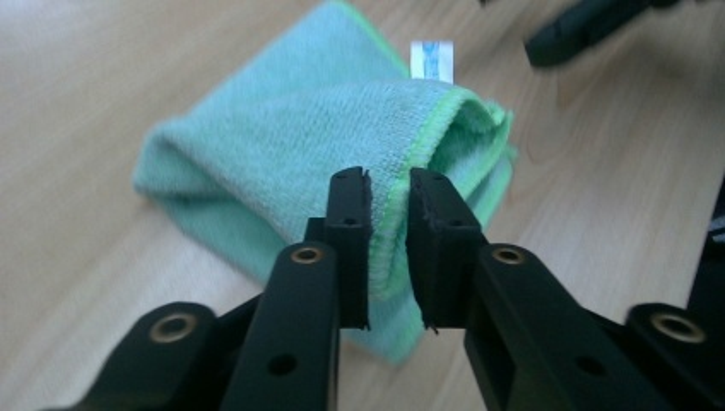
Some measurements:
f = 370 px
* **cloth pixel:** (x=282, y=146)
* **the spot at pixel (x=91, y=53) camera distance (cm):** 17.3
